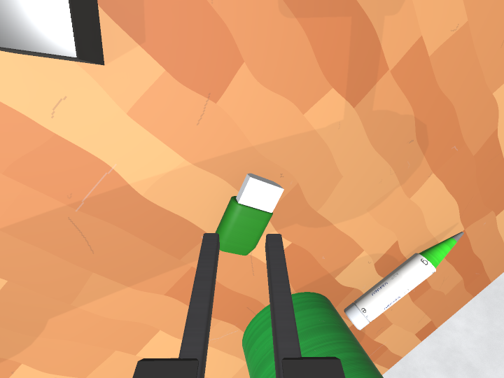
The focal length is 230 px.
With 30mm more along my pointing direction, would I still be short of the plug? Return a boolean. False
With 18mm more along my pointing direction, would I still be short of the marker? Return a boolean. True
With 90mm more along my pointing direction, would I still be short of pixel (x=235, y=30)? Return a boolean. False
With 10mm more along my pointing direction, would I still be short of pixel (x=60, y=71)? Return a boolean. True
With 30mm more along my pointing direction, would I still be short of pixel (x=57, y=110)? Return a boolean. False
